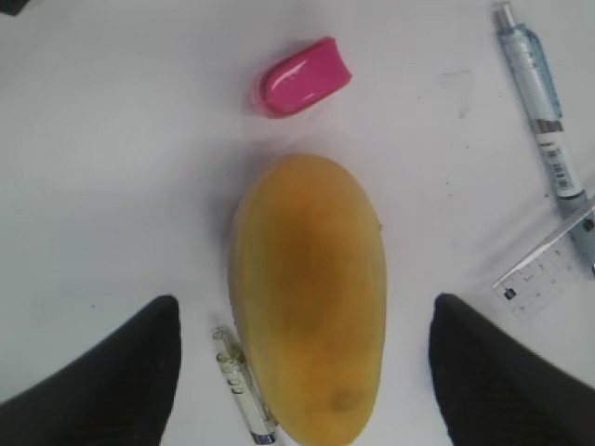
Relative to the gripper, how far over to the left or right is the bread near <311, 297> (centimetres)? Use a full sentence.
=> The TCP must translate sideways to align with the bread near <311, 297>, by 0.2 centimetres right.
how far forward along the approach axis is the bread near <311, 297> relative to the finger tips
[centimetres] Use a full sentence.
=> The axial distance from the jaws to the bread near <311, 297> is 3.1 centimetres.
